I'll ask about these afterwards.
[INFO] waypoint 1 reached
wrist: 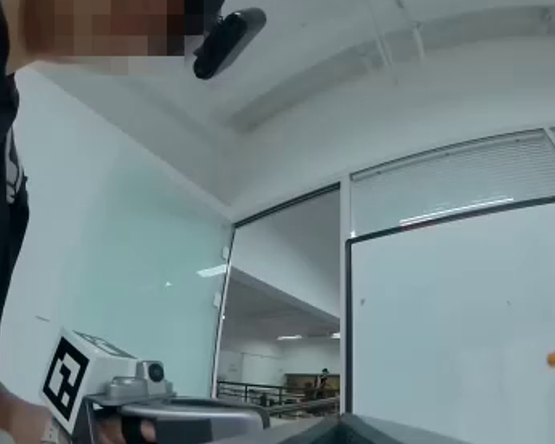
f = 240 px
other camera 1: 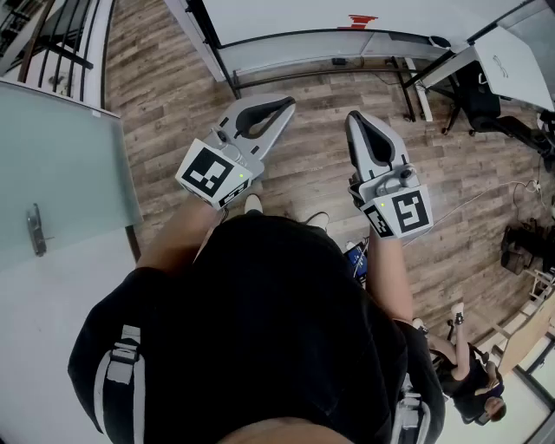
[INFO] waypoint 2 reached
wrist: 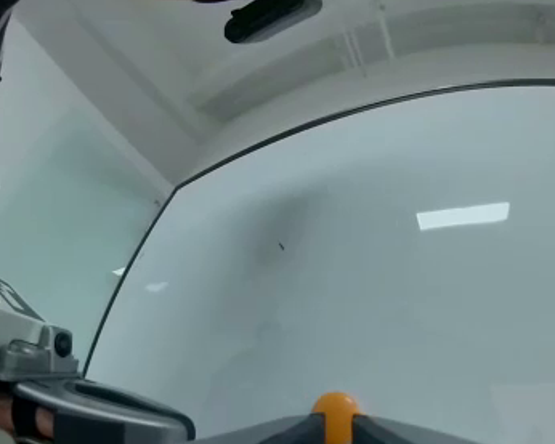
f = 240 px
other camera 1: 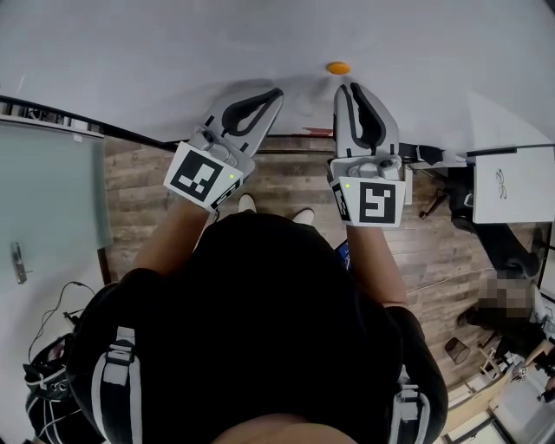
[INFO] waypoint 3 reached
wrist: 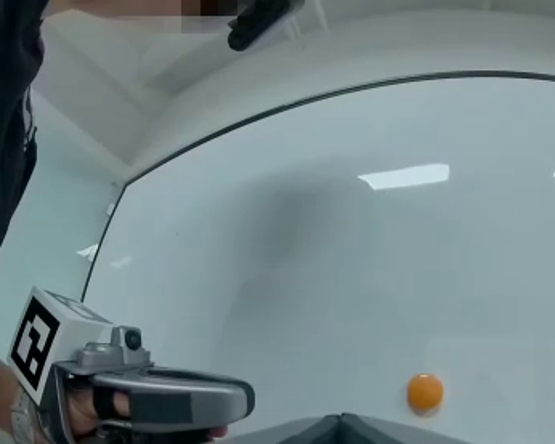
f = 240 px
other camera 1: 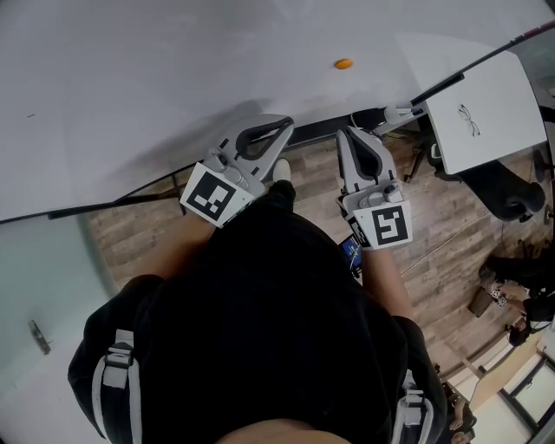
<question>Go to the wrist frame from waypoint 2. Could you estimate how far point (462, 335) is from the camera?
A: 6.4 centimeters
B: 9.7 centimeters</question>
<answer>B</answer>
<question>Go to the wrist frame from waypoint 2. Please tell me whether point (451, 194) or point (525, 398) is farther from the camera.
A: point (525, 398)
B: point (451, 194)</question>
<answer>B</answer>
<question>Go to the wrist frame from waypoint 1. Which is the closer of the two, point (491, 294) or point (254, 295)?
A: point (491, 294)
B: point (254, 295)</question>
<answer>A</answer>
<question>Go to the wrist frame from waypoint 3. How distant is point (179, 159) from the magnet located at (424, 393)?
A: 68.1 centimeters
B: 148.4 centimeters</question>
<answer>A</answer>
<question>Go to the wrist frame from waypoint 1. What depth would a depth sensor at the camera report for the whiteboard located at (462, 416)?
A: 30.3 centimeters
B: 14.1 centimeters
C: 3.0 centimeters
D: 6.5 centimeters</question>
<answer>A</answer>
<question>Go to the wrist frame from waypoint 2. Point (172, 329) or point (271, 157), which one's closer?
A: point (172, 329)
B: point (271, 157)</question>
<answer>A</answer>
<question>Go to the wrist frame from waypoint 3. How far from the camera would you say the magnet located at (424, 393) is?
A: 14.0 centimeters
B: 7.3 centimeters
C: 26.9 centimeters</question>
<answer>A</answer>
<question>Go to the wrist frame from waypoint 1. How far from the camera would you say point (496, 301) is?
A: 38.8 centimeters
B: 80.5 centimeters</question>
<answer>A</answer>
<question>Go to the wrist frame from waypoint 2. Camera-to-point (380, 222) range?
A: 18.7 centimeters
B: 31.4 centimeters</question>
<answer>A</answer>
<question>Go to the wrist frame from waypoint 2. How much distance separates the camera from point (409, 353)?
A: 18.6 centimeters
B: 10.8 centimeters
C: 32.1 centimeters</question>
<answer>B</answer>
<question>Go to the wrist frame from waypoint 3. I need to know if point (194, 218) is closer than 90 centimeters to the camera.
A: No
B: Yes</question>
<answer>B</answer>
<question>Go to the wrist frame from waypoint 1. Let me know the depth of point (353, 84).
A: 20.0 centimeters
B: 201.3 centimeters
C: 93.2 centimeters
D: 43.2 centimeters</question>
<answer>B</answer>
